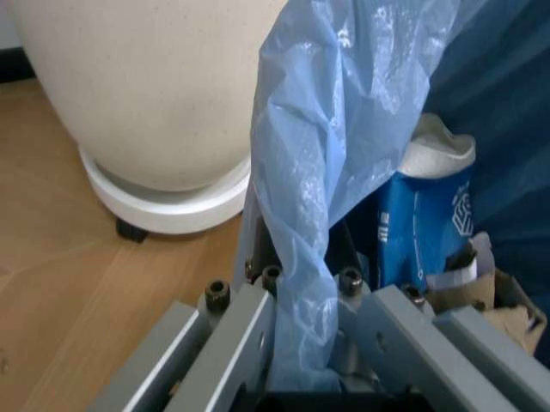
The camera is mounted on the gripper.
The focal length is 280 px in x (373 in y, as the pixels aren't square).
Which of these two is further from the camera: the blue-white carton at (425, 218), the spot at pixel (13, 184)? -> the spot at pixel (13, 184)
How much deeper does the spot at pixel (116, 317) sit in the image than the spot at pixel (82, 26)? Report lengths in centimetres. -> 21.0 cm
From where this photo was taken, how far away is the spot at pixel (108, 248)? Report lengths in centimetres. -> 54.3 cm
